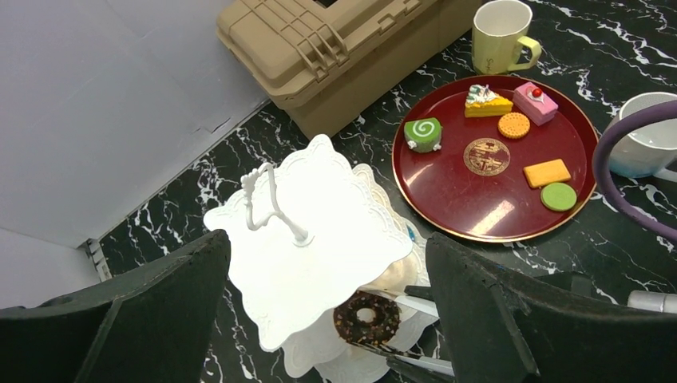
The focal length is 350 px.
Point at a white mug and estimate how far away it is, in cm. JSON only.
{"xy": [645, 151], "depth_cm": 43.1}
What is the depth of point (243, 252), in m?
0.31
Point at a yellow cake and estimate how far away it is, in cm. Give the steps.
Location: (487, 104)
Edge pixels: (465, 100), (509, 100)
Size in pixels = 509 - 465 = 44 px
Real size ≈ 6.9 cm
Depth = focal length * real size / size in pixels = 350 * 6.9 / 44 = 54.9 cm
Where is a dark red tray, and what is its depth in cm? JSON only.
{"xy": [485, 207], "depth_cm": 52.7}
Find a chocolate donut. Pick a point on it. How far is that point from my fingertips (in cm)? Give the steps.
Where the fingertips would meet: at (326, 236), depth ≈ 14.9 cm
Chocolate donut: at (372, 333), depth ≈ 33.4 cm
Forward = object depth - fingertip depth = 33.4 - 14.9 = 18.5 cm
Right of the fingertips ≈ 4.1 cm
Down from the fingertips ≈ 11.7 cm
Straight-line distance = sqrt(forward^2 + right^2 + down^2) = sqrt(18.5^2 + 4.1^2 + 11.7^2) = 22.3 cm
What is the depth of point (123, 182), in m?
0.70
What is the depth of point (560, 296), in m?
0.08
